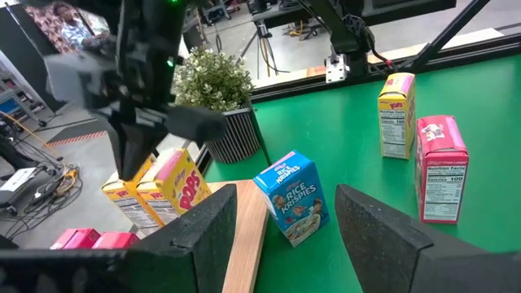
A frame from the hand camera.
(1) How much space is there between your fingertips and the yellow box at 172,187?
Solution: 26 centimeters
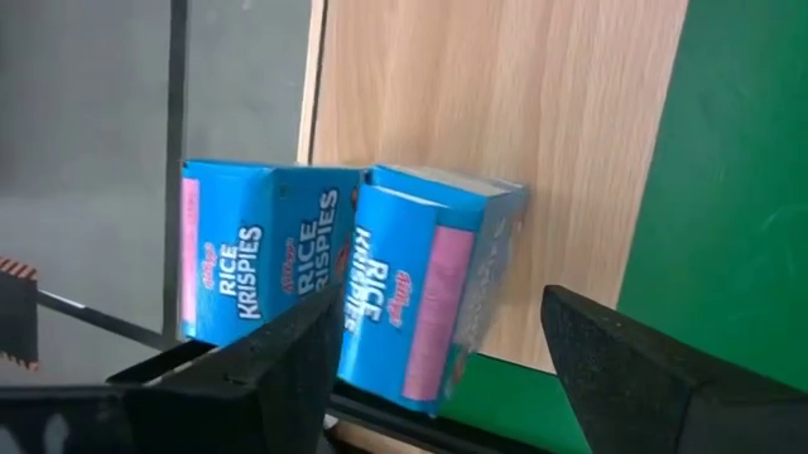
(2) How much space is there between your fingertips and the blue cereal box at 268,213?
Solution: 7 centimeters
